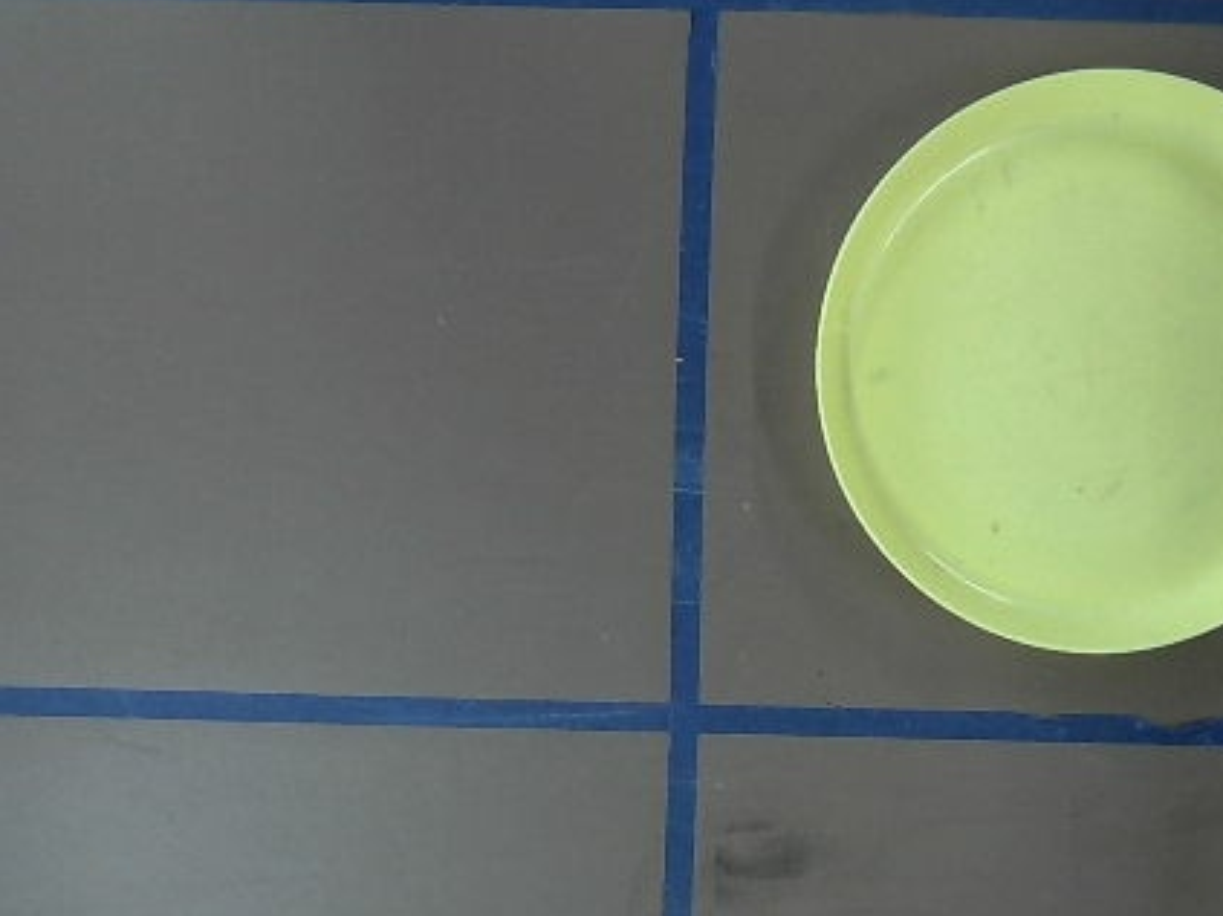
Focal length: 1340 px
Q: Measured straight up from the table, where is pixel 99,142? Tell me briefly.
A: Measured up from the table, pixel 99,142 is at 0 millimetres.
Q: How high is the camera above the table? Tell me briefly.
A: The lens's height over the table is 449 millimetres.
